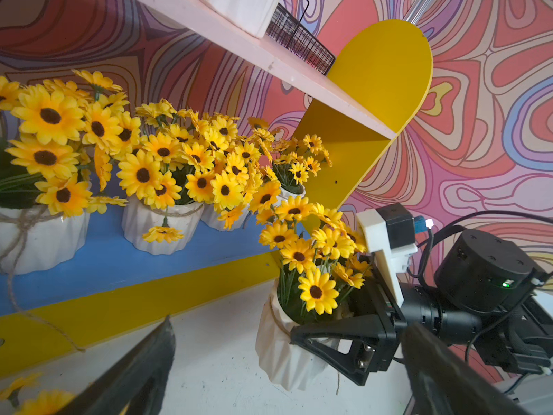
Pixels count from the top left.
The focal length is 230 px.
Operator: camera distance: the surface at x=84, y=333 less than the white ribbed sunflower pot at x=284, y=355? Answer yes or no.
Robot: no
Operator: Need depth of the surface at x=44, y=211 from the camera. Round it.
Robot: ~20 centimetres
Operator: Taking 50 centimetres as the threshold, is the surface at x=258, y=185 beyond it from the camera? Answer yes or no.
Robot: no
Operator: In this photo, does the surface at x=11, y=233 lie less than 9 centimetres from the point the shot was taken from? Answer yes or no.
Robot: no
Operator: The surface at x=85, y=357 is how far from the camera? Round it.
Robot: ~32 centimetres
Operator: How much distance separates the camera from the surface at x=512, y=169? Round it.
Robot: ~57 centimetres
